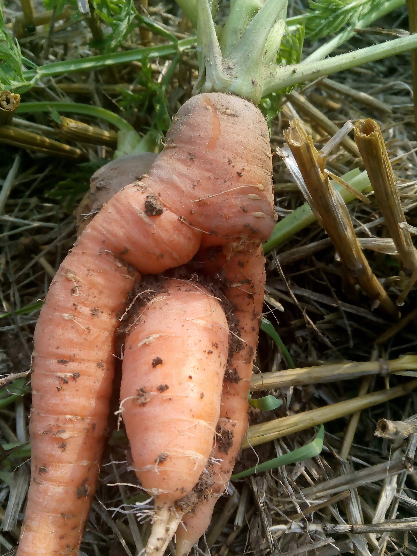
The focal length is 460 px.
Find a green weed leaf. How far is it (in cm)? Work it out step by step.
Position in the image: (289, 457)
Edge pixels: (231, 479), (322, 441)
Span in pixels = √((322 − 231)² + (479 − 441)²) = 99 px
True span ≈ 3.9 cm
Distance from the camera = focal length × true span ÷ span in pixels = 460 × 3.9 ÷ 99 = 18.1 cm
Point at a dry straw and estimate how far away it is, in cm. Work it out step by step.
Position in the image: (335, 217)
Edge pixels: (290, 122), (392, 317)
Span in pixels = √((392 − 290)² + (317 − 122)²) = 220 px
True span ≈ 9.1 cm
Distance from the camera = focal length × true span ÷ span in pixels = 460 × 9.1 ÷ 220 = 19.0 cm
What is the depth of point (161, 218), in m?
0.180
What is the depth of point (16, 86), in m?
0.198
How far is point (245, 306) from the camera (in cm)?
19.8
